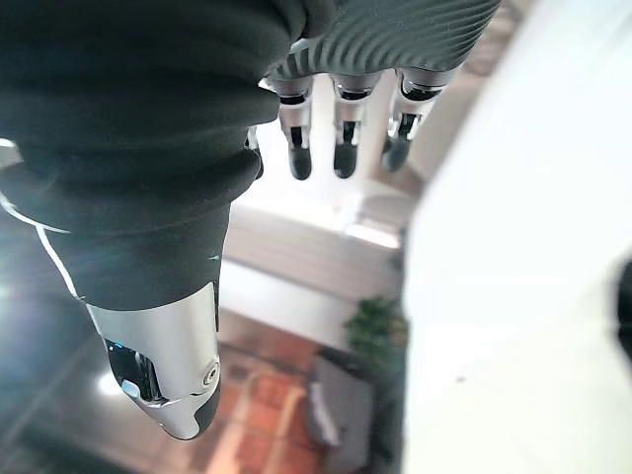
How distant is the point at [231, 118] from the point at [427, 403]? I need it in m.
distance from the point at [427, 403] to the point at [231, 118] is roughly 1.05 metres
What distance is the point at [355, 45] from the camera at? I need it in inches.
From where the picture was taken, the point at [355, 45] is about 3 inches away.
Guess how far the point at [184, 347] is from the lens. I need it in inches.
The z-distance from the camera to the point at [184, 347] is 4 inches.
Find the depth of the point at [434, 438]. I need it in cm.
Seen from the camera, the point at [434, 438] lies at a depth of 82 centimetres.
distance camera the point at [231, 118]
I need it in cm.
In this image, the depth of the point at [231, 118] is roughly 6 centimetres.
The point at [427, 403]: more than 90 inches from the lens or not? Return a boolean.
false
